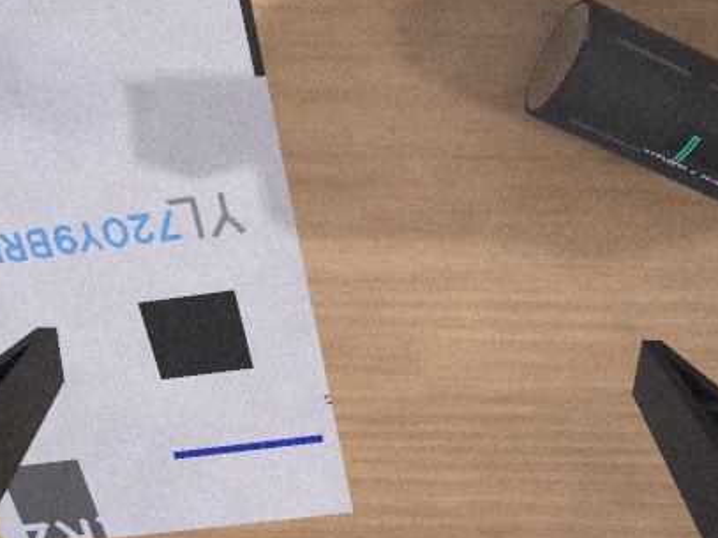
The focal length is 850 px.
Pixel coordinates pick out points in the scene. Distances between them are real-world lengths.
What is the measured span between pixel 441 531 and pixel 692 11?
0.517ft

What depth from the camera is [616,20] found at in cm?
16.8

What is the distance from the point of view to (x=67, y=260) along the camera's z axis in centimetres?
21.2

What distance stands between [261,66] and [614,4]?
0.078 metres

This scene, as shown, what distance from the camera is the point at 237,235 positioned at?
0.209 meters

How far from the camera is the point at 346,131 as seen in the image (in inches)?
7.75

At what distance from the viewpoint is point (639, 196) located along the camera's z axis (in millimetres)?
204

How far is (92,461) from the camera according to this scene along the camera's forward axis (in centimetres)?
24.1

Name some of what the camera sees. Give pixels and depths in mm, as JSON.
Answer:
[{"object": "battery", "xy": [662, 104], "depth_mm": 168}]

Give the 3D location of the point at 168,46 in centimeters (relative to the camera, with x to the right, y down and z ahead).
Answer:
(-4.3, -5.0, 18.8)

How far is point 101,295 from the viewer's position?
0.709 ft

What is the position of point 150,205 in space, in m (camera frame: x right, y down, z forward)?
(-0.051, -0.015, 0.205)

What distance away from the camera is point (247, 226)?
0.208 m
